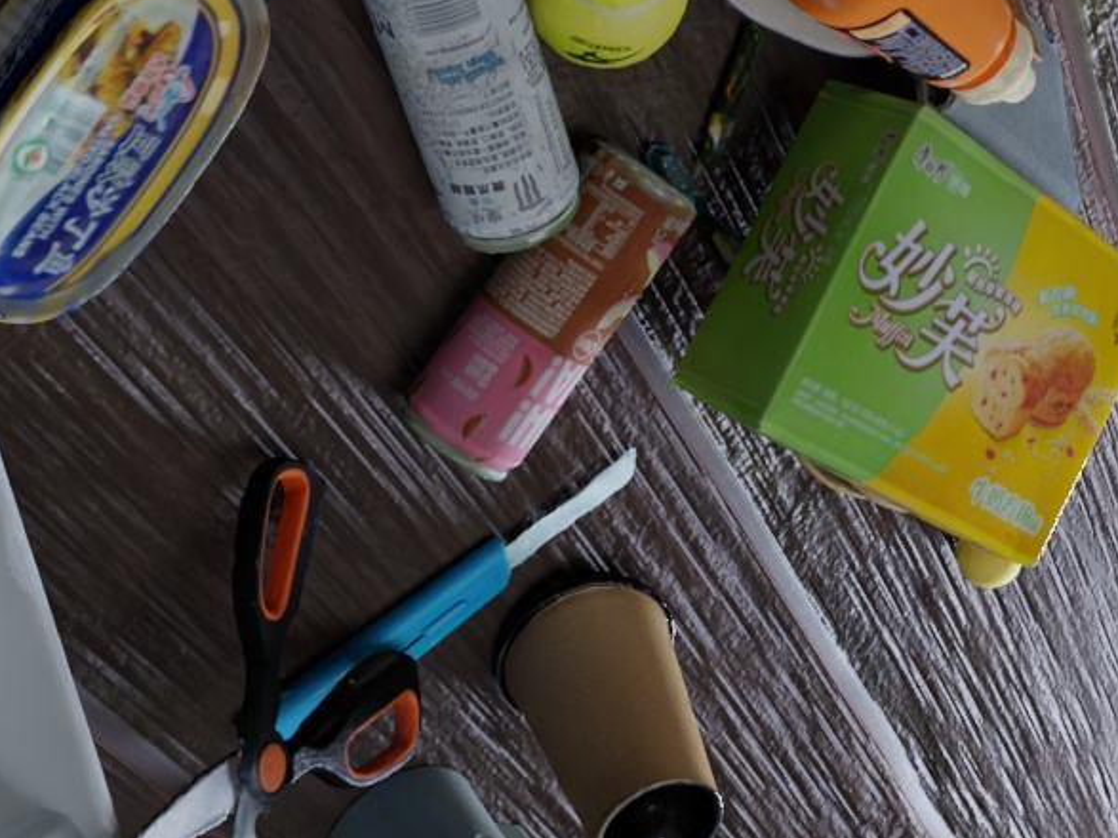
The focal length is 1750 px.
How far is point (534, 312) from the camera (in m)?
0.722
